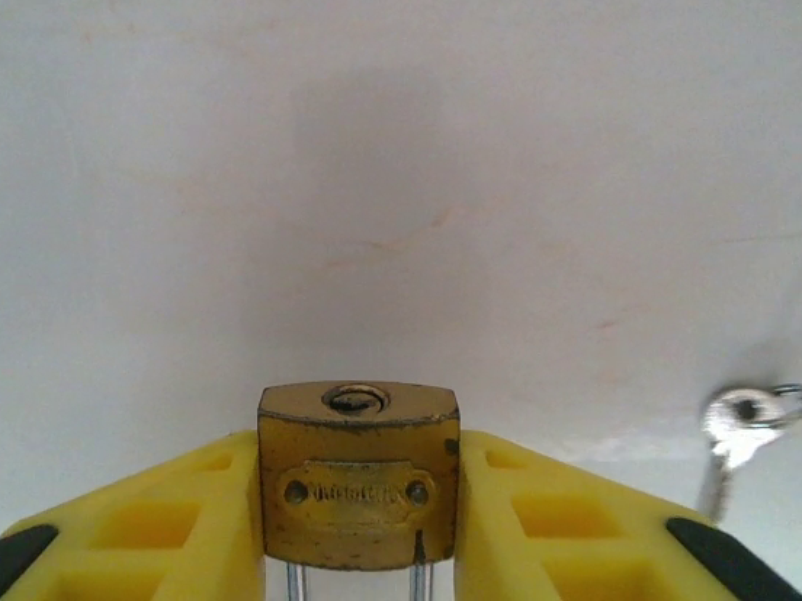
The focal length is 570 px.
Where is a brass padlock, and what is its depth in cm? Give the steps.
Position in the image: (356, 484)
Edge pixels: (357, 382), (364, 571)
Size in pixels = sqrt((364 - 357)^2 + (571 - 382)^2) = 189 px
Physical size: about 2.6 cm
Depth = focal length * physical size / size in pixels = 570 * 2.6 / 189 = 7.8 cm
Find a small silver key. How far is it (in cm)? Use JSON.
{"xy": [741, 424], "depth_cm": 12.4}
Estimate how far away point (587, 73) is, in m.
0.11
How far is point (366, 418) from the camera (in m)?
0.08
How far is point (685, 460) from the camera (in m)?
0.13
